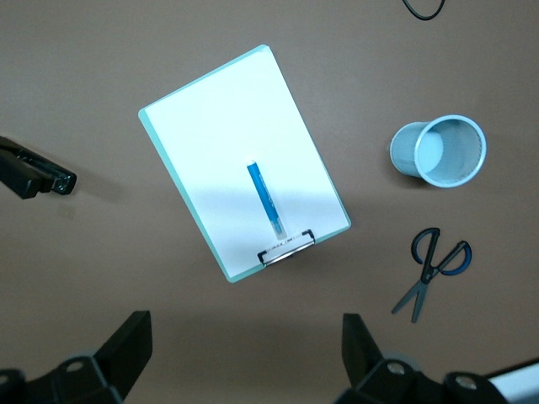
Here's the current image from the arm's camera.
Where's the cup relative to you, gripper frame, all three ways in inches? right by 10.7 inches / up by 4.0 inches / forward by 13.3 inches
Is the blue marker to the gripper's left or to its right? right
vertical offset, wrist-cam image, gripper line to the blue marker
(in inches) up by 0.4 inches
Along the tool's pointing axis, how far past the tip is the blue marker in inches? 13.6 inches
